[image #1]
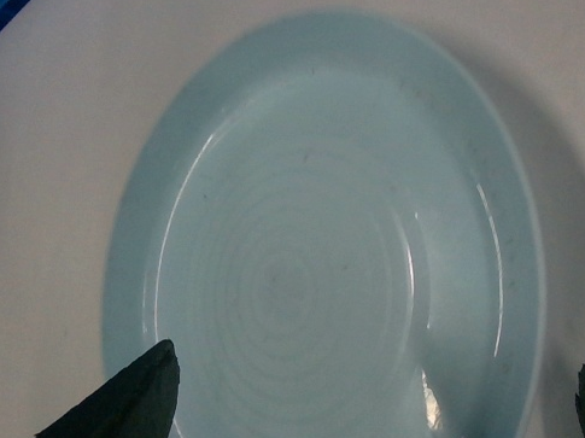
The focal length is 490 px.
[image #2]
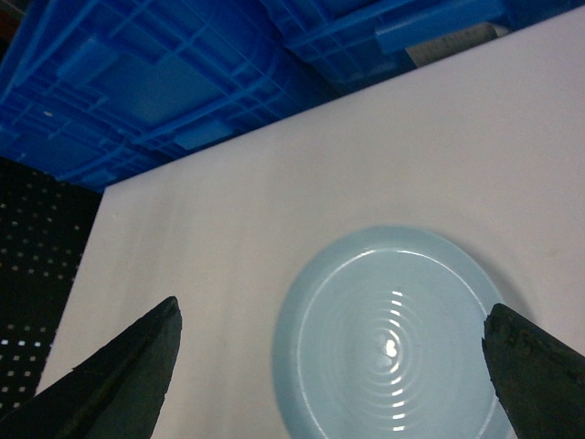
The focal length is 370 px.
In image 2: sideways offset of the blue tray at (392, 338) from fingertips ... 5.7 cm to the right
